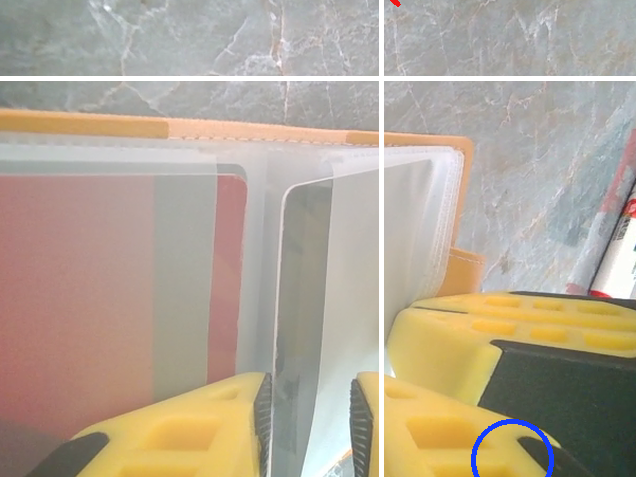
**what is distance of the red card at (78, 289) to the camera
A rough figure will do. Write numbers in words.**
Six centimetres.

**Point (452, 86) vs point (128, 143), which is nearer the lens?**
Point (128, 143).

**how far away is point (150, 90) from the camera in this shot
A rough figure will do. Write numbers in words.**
Seven centimetres.

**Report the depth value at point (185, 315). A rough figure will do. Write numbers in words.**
Eight centimetres.

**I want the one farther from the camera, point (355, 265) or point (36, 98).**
Point (355, 265).

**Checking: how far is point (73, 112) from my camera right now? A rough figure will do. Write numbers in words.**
Six centimetres.

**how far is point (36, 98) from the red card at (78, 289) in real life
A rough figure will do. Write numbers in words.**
Three centimetres.

